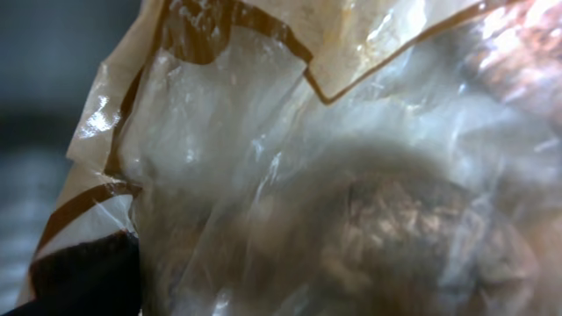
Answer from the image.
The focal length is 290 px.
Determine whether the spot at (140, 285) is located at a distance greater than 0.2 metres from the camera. no
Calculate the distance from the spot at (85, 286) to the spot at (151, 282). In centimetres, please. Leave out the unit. 2.0
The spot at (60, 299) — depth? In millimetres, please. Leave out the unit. 60
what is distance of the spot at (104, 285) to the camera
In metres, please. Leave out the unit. 0.070
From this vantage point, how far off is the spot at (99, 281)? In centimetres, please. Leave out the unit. 6.9
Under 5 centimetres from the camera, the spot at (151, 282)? no
